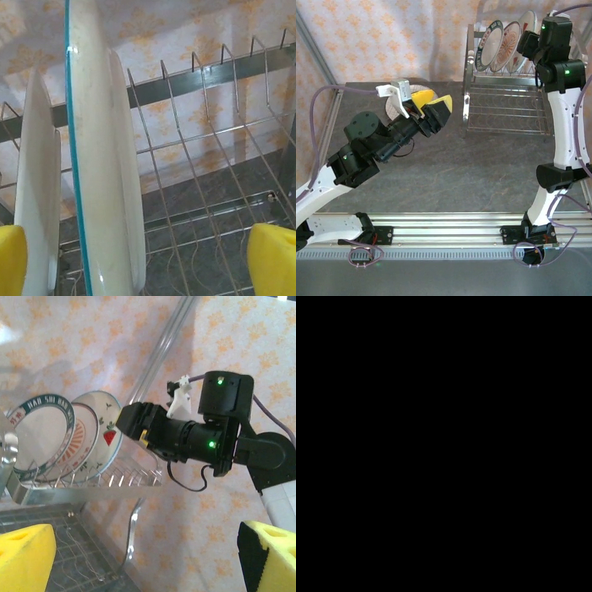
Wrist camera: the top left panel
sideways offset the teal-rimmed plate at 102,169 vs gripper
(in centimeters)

1.1 centimeters to the left.

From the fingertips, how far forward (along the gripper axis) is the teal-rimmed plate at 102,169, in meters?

Approximately 0.015 meters.

